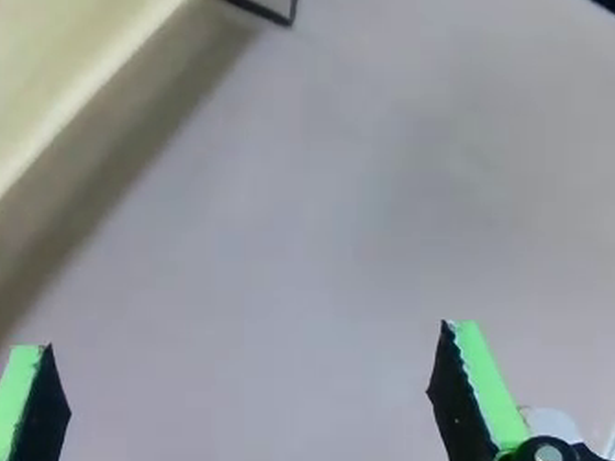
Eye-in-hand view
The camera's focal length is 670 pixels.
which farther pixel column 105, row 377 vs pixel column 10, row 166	Pixel column 105, row 377
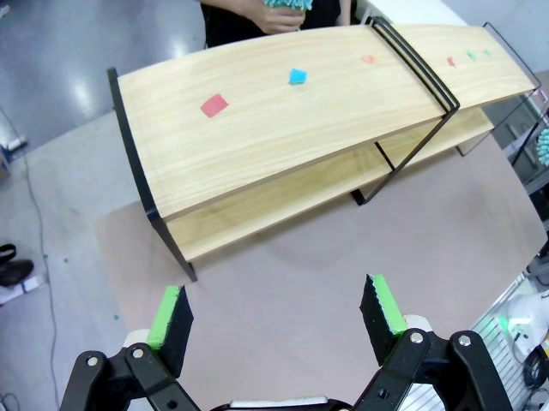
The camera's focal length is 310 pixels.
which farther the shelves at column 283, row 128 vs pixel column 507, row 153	Pixel column 507, row 153
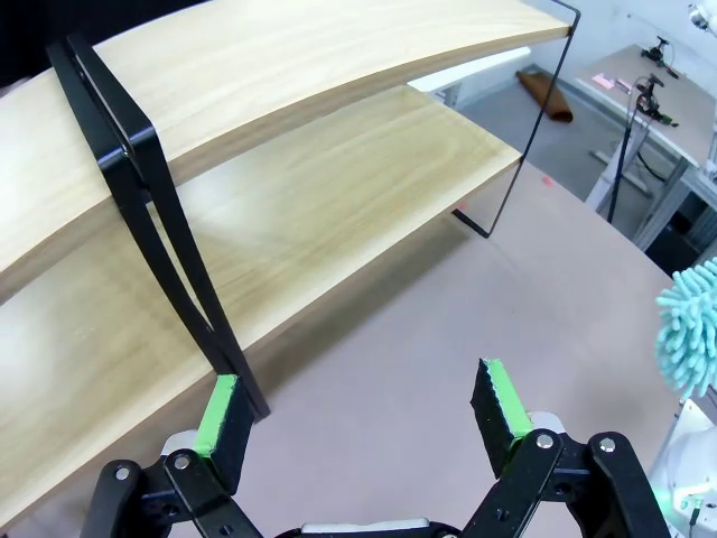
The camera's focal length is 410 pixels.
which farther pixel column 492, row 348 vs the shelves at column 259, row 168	Pixel column 492, row 348
